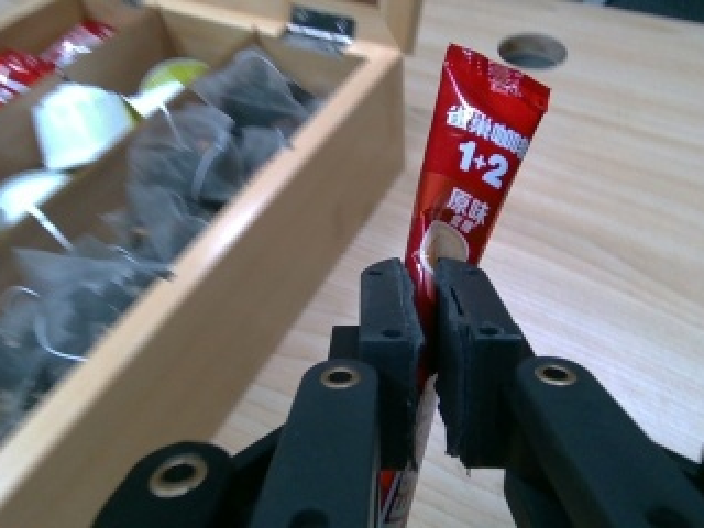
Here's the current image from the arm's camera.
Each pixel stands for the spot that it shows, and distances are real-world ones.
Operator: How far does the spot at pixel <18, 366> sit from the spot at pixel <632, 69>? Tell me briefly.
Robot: My estimate is 0.383 m.
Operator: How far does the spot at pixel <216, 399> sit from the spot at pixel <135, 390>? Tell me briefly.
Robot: My estimate is 0.048 m.
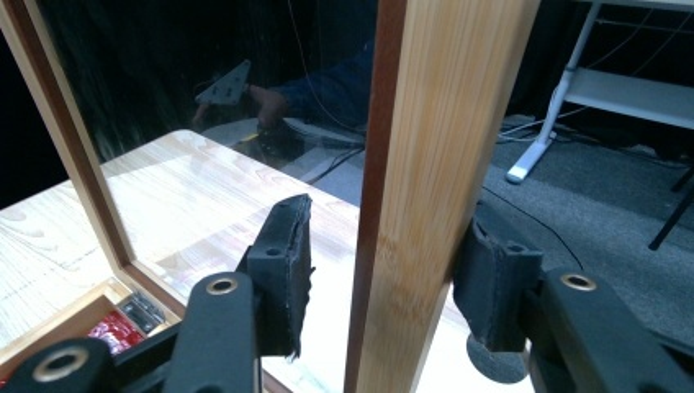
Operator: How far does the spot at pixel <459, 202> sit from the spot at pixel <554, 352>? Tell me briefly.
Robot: My estimate is 0.032 m.
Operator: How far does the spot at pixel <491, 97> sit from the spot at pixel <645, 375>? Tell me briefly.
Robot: My estimate is 0.046 m.
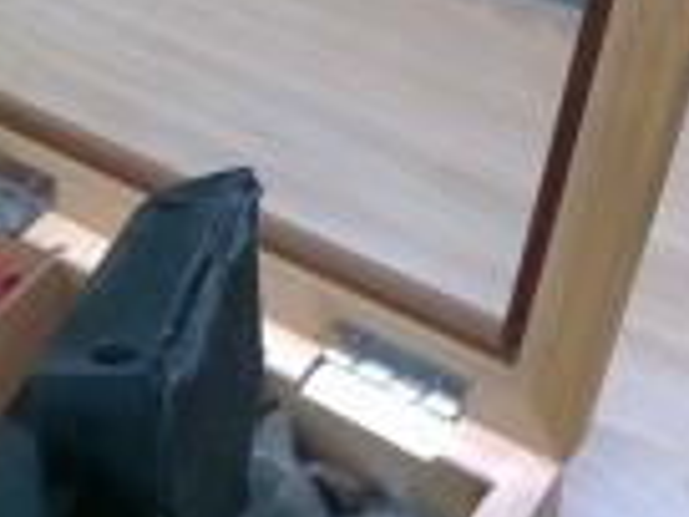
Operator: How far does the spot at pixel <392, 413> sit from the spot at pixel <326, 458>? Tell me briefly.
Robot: My estimate is 0.025 m.
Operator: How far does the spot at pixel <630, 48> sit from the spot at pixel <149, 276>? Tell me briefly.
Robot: My estimate is 0.153 m.
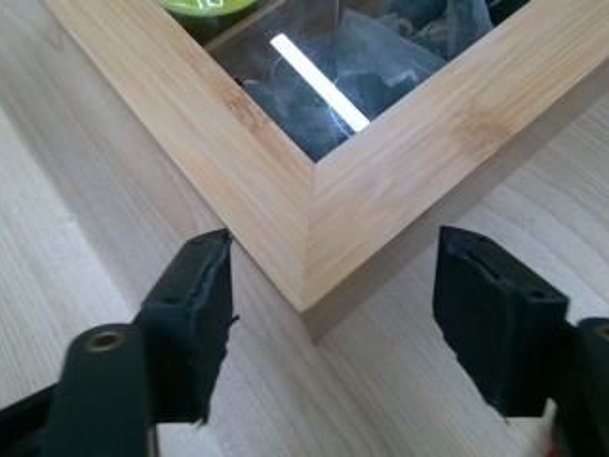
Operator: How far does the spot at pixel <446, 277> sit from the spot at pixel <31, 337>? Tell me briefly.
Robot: My estimate is 0.169 m.
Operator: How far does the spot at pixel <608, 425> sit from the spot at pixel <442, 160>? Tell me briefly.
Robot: My estimate is 0.067 m.
